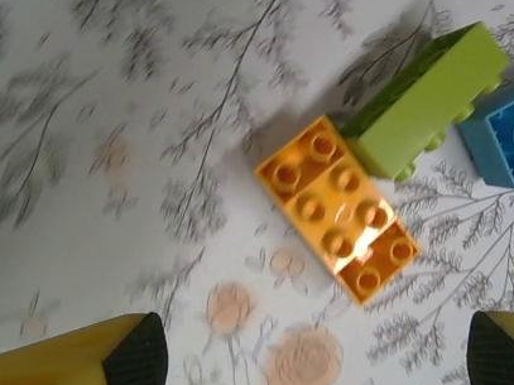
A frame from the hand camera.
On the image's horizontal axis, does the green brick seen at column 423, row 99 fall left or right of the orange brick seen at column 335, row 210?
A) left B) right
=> B
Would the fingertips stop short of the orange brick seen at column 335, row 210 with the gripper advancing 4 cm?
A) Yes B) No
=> A
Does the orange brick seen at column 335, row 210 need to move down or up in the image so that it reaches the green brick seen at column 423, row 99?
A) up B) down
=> A
